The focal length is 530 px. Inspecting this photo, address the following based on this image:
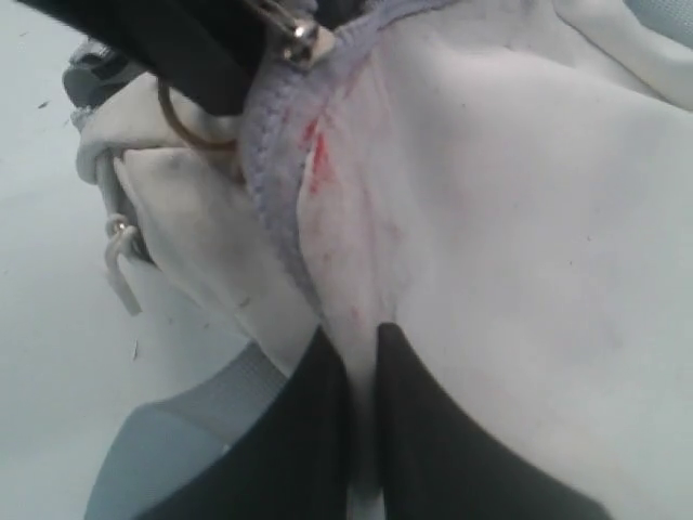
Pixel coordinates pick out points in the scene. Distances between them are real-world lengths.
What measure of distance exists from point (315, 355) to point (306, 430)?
26 mm

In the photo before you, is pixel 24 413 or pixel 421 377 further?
pixel 24 413

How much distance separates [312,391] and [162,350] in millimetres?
169

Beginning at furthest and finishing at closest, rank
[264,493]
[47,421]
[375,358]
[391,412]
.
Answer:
[47,421] > [375,358] > [391,412] > [264,493]

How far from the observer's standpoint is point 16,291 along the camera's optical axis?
9.71 inches

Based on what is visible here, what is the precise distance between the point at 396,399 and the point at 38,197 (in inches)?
9.22

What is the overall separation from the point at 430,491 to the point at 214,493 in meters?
0.025

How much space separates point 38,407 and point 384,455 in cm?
19.9

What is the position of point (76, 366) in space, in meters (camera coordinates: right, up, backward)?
(-0.119, -0.057, -0.238)

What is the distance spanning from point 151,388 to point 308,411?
0.574ft

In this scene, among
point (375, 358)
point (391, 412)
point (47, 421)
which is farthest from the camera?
point (47, 421)

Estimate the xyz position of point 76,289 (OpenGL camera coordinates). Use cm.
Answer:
(-12.3, -2.4, -24.6)

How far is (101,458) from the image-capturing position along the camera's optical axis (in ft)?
0.746

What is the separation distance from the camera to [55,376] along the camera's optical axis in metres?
0.237

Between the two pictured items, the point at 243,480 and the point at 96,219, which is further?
the point at 96,219

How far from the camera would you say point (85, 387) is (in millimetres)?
236

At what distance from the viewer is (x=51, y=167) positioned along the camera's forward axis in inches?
10.26

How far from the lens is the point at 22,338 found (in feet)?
0.793

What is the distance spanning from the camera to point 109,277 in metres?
0.247

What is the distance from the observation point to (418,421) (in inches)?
3.13

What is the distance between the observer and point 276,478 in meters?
0.066

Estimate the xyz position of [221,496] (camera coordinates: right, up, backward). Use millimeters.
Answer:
(-14, -30, -62)

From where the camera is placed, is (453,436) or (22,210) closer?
(453,436)
